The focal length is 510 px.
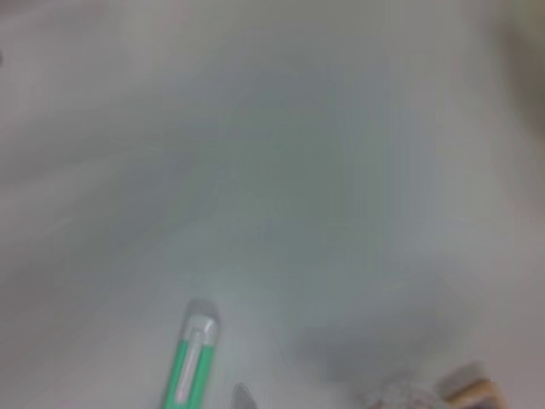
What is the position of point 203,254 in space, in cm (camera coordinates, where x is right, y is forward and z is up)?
(-3.8, 26.0, -2.4)

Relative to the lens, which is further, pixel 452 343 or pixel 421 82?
pixel 421 82

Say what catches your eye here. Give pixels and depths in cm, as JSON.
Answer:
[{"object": "small eraser", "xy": [466, 383], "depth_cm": 23.8}]

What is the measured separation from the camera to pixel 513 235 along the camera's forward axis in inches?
10.18

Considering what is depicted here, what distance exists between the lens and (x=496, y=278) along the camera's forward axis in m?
0.25

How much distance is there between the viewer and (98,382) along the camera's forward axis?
0.24 m

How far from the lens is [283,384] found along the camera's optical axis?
24.1 cm

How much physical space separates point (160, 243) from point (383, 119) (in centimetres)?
13.4

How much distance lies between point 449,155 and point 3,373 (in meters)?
0.24

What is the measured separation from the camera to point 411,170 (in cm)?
26.9

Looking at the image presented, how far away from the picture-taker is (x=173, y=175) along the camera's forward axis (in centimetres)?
27.2

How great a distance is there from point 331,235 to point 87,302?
0.411 ft

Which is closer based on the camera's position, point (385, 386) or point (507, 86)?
point (385, 386)

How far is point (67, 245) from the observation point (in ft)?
0.86

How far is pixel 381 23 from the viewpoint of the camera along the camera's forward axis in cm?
29.2

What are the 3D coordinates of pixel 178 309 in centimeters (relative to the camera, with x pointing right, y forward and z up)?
(-4.9, 25.3, -5.1)

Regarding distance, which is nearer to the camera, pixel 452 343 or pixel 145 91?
pixel 452 343

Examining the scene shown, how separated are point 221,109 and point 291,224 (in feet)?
0.24
